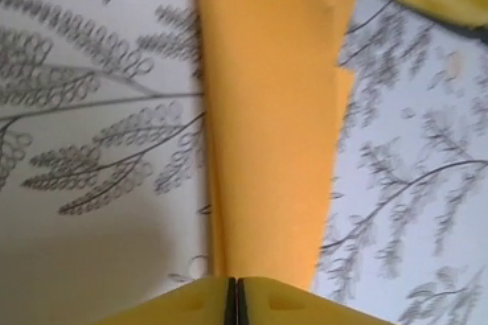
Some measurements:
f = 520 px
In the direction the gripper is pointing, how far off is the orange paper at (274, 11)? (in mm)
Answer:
37
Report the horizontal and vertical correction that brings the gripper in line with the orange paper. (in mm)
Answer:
8 right and 43 up
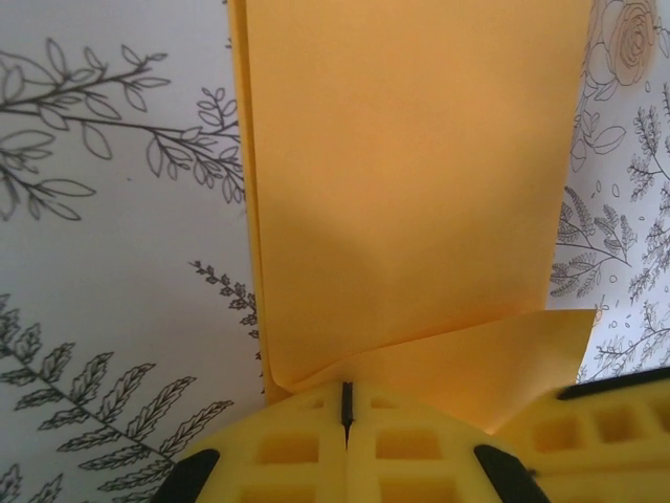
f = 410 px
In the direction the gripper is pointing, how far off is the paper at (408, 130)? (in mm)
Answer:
20
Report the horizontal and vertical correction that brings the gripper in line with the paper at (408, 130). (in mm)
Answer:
13 right and 57 up
